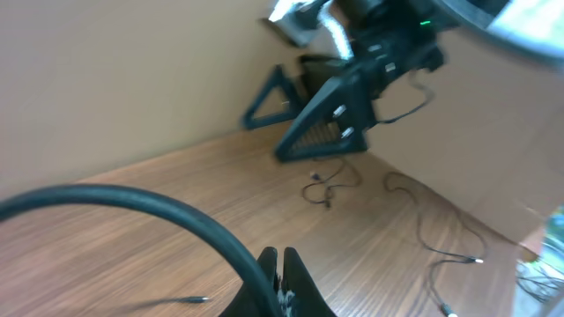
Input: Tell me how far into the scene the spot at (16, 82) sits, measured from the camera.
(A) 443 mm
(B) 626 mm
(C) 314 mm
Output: (A) 443 mm
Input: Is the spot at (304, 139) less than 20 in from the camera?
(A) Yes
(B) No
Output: (A) Yes
